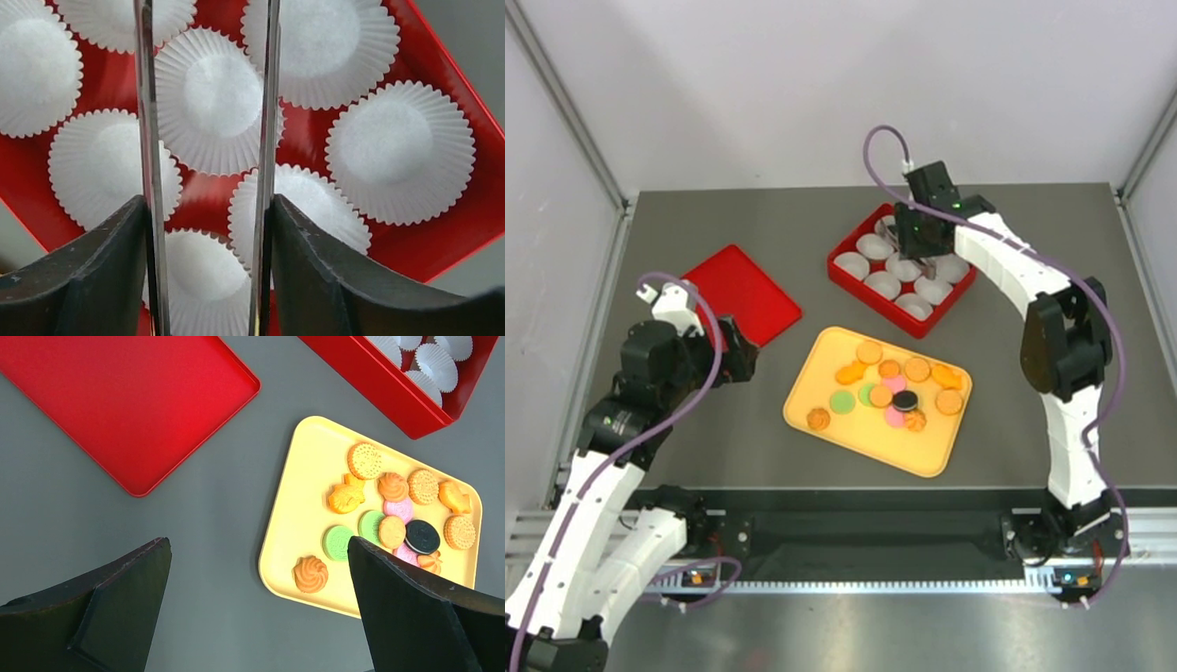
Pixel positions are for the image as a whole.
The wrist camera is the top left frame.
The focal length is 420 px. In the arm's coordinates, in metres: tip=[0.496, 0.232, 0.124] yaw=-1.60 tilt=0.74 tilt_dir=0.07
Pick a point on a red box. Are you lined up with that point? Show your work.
Red box: pixel (501, 196)
Where the gripper would land if lowered vertically: (222, 166)
Gap right in the image ≈ 0.131 m
Gap up in the image ≈ -0.008 m
Image right, in the arm's axes = (cos(yaw), sin(yaw)) = (cos(-1.60), sin(-1.60)) = (-0.029, -1.000)
Image up, in the arm's axes = (-sin(yaw), cos(yaw)) = (1.000, -0.029)
Move = gap right × image right + gap up × image up = 0.131 × (-0.029, -1.000) + (-0.008) × (1.000, -0.029) = (-0.012, -0.131) m
New position = tip + move = (0.496, 0.232) + (-0.012, -0.131) = (0.484, 0.101) m
Distance to move = √((-0.012)² + (-0.131)²) = 0.132 m
Lined up (within 0.02 m)? 0.132 ≥ 0.02, so no
